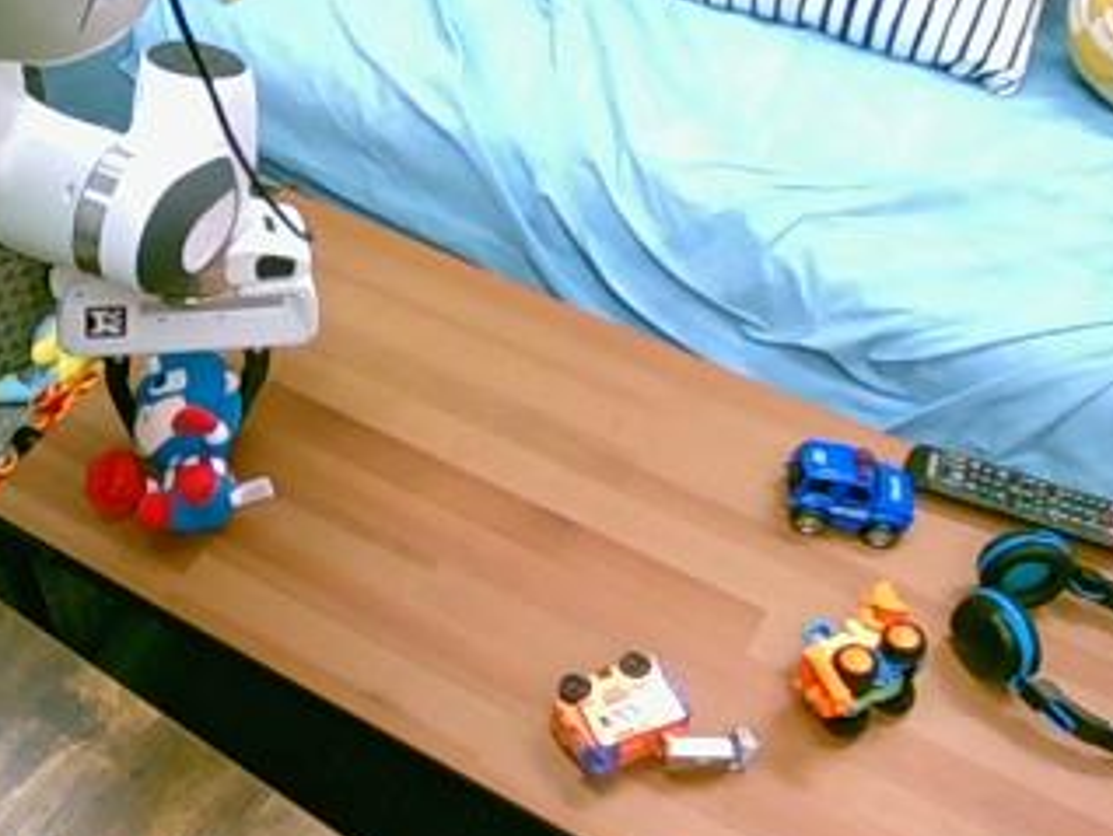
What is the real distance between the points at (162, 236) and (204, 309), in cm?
19.5
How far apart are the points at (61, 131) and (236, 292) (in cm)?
21.1
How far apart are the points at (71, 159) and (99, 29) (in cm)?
19.9
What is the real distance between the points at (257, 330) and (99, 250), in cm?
22.7
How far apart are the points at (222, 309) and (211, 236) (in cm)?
15.8
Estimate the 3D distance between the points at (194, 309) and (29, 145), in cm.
21.5
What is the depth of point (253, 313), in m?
1.07
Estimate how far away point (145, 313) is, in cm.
105.1
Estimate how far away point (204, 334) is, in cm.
107.6
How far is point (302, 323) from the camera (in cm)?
108.8
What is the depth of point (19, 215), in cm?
89.0
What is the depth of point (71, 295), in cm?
102.7
